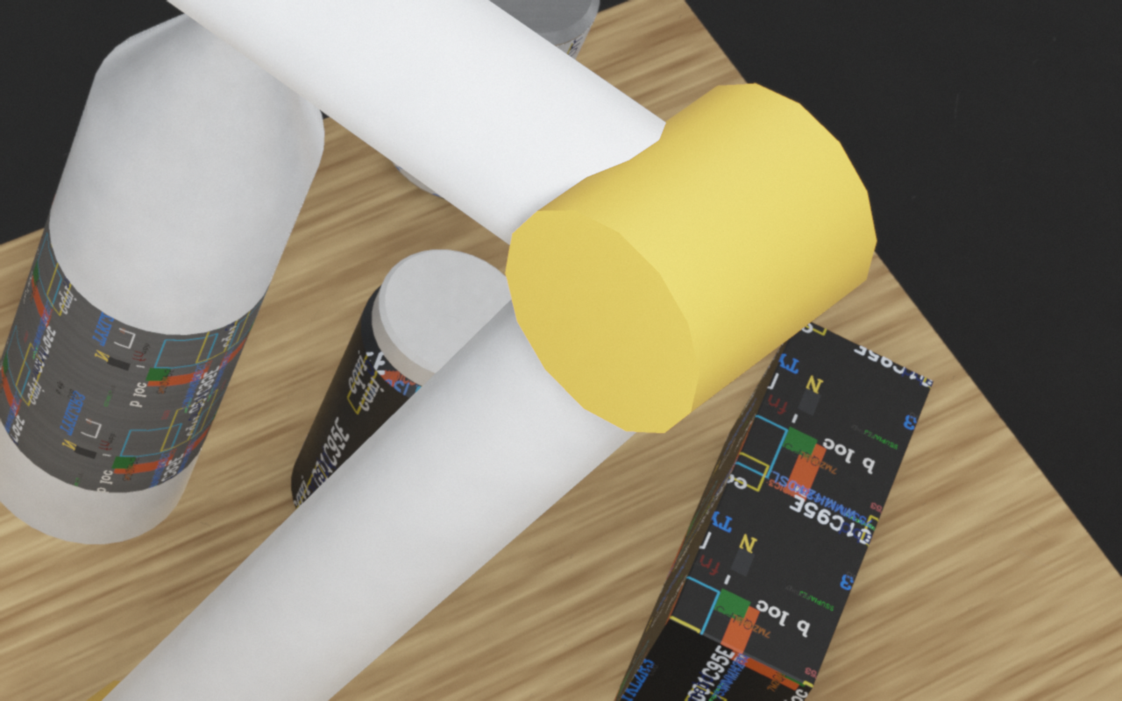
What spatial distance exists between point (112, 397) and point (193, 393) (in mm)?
32

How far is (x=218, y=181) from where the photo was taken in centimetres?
158.1

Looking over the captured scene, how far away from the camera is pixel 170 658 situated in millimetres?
1386

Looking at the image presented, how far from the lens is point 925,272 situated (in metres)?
3.186

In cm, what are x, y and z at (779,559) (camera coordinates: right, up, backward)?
(8.7, -8.3, -174.8)

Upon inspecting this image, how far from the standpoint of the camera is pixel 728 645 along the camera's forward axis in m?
1.718

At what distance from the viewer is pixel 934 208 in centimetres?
322.2

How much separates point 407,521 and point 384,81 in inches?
6.08

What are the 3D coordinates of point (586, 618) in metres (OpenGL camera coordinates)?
(0.011, -0.111, -1.821)

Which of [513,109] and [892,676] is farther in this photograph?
[892,676]

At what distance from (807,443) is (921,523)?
0.132m

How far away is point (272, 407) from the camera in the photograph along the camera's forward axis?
6.017 feet

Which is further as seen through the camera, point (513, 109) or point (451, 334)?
point (451, 334)

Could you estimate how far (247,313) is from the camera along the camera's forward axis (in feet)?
5.465

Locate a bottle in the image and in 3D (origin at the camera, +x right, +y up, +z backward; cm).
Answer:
[148, 280], at (-15.2, 2.6, -162.2)

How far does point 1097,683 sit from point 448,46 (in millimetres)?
815

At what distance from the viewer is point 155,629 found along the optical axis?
175.9cm

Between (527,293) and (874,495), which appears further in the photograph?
(874,495)
